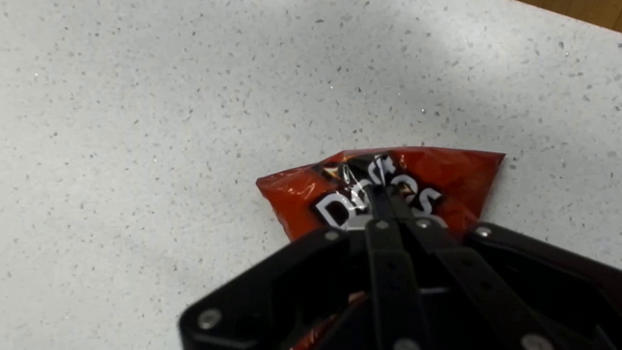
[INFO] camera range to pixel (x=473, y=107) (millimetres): 199
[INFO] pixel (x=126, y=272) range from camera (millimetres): 254
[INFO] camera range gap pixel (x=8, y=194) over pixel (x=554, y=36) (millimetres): 77
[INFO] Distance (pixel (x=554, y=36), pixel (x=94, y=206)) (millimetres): 298
